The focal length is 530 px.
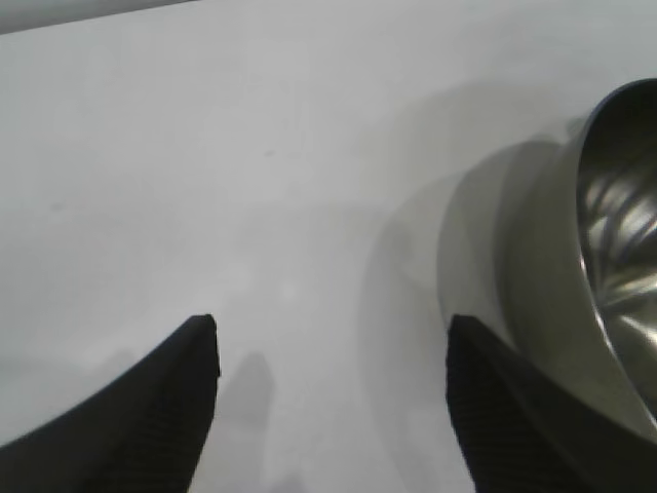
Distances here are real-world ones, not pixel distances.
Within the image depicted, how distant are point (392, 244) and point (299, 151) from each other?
77mm

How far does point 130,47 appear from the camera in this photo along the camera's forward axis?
11.49 inches

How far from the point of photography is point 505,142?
378 mm

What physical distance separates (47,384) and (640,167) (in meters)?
0.323

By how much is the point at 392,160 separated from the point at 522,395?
25.9cm

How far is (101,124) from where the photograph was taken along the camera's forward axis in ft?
0.878

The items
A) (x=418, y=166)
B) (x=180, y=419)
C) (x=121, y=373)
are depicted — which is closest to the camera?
(x=180, y=419)

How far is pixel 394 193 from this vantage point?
0.325 meters

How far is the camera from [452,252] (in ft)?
1.060

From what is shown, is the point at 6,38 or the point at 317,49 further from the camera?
the point at 317,49

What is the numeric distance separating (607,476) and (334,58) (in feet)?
1.056

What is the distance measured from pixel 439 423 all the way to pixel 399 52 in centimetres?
24.7

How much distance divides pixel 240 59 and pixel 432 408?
8.93 inches

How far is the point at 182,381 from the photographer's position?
0.318 feet

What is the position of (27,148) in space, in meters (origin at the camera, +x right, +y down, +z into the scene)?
(-0.143, -0.039, 0.248)

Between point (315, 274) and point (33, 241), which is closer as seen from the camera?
point (33, 241)

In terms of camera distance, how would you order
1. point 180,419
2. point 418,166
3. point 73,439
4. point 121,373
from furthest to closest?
1. point 418,166
2. point 121,373
3. point 180,419
4. point 73,439

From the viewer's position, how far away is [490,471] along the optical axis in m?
0.098

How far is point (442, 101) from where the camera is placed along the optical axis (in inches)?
14.67

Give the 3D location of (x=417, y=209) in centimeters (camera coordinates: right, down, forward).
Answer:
(5.1, -1.5, 32.7)

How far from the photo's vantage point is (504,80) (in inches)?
15.97

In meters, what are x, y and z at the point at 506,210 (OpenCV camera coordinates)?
(0.114, -0.015, 0.354)
